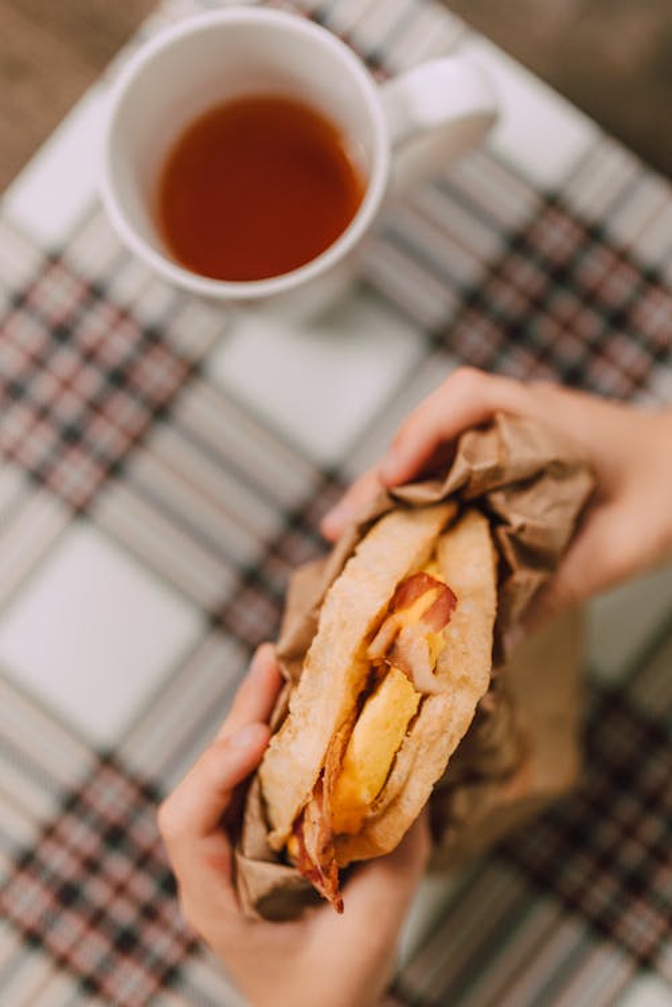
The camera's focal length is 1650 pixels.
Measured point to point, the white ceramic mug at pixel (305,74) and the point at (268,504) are 166 millimeters apart.
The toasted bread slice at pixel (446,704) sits 432 millimeters from the camera.
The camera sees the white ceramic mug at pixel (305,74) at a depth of 524 millimeters.
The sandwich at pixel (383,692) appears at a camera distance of 439 millimeters.
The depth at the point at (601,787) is 626 millimeters.
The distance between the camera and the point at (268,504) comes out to 617 millimeters.
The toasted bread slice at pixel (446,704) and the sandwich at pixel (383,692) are 18 millimeters apart.
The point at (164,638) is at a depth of 614 millimeters.
